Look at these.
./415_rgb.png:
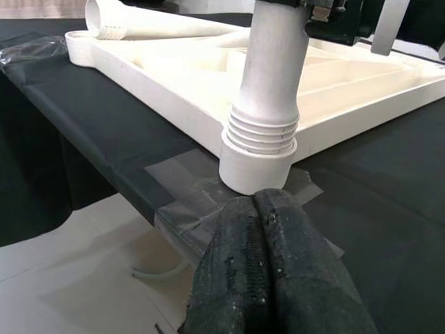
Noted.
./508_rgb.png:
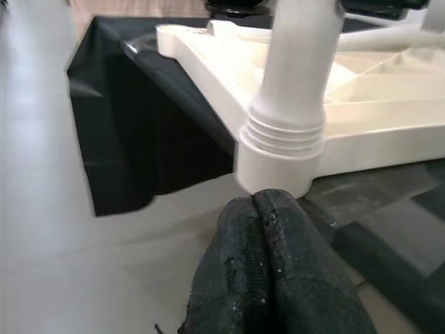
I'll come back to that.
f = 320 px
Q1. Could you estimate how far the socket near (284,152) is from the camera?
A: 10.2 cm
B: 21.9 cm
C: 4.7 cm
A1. B

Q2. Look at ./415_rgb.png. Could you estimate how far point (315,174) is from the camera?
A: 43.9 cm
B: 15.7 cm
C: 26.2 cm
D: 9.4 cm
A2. C

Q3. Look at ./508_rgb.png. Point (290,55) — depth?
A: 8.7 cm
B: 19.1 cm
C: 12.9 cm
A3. B

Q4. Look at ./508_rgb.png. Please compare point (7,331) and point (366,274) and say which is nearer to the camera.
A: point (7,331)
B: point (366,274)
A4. B

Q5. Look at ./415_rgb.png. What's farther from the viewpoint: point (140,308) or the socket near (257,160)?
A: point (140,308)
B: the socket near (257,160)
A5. A

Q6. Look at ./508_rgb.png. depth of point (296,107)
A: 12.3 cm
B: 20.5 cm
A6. B

